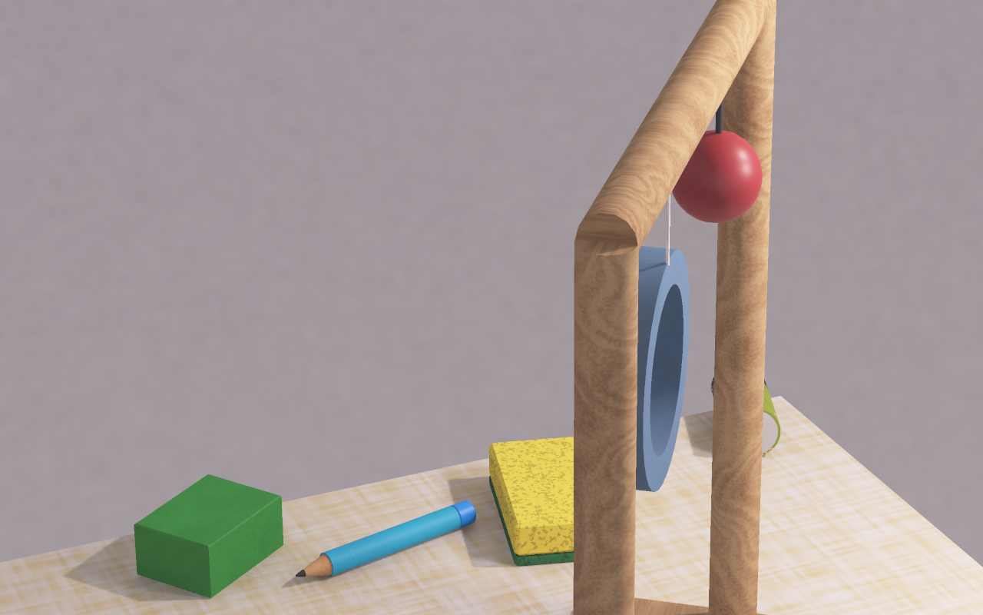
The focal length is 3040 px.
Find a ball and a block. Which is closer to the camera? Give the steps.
Ball: pixel (719, 178), depth ≈ 138.0 cm
Block: pixel (209, 535), depth ≈ 162.9 cm
Comparison: 138.0 < 162.9
Closer to the camera: ball
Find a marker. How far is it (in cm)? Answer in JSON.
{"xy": [391, 540], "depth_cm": 166.6}
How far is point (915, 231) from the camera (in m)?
4.43
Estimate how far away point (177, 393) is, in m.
3.97
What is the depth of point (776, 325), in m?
4.14
